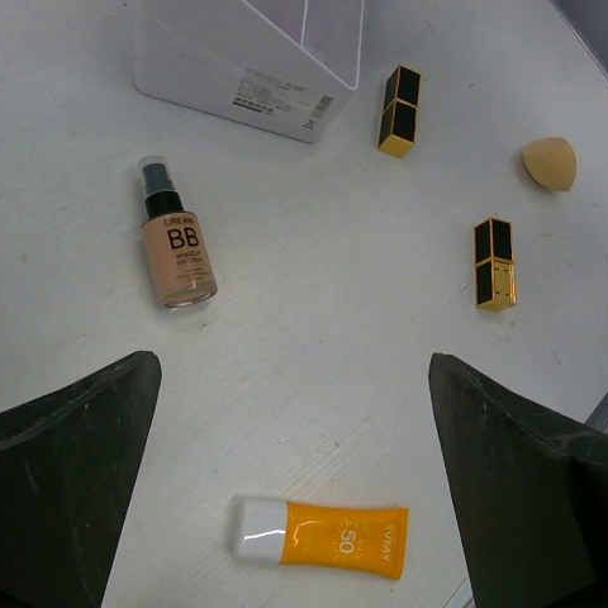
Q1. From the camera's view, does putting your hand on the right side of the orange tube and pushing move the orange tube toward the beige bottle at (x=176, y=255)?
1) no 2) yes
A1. 2) yes

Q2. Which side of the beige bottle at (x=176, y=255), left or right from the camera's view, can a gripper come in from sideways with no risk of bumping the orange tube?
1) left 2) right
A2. 1) left

